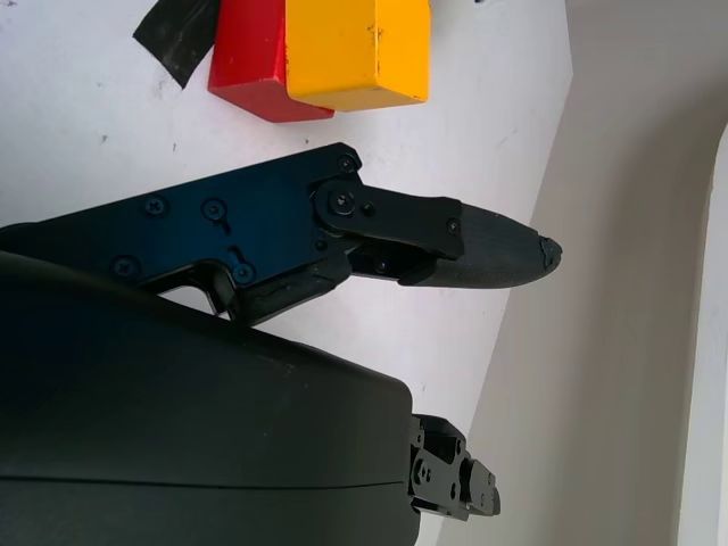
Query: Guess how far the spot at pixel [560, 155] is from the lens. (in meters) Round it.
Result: The camera sees the spot at pixel [560, 155] at a depth of 0.86 meters.
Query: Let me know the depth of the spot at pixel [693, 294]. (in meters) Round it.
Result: Looking through the camera, the spot at pixel [693, 294] is about 0.67 meters away.
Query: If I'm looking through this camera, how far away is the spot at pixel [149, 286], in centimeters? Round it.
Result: The spot at pixel [149, 286] is at a depth of 8 centimeters.
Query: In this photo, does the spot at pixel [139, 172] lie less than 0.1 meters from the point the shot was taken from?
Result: Nope.
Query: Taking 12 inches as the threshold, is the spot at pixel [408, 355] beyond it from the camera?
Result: Yep.
